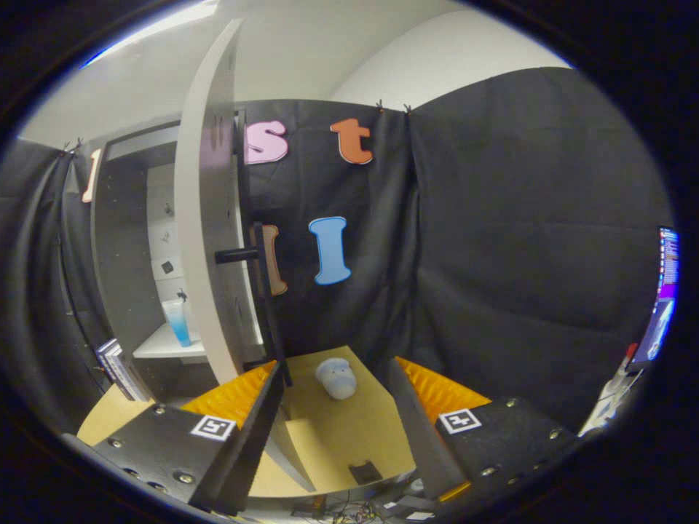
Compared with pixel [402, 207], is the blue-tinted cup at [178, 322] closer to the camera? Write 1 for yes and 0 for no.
1
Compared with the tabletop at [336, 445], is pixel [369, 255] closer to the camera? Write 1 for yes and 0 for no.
0
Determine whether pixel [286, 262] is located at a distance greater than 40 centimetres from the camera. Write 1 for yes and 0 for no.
1
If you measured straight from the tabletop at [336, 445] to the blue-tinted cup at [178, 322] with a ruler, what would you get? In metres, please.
Approx. 0.538 metres.
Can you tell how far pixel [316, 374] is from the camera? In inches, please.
Approx. 29.8 inches.
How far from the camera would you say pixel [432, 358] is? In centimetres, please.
Approx. 112.2 centimetres.
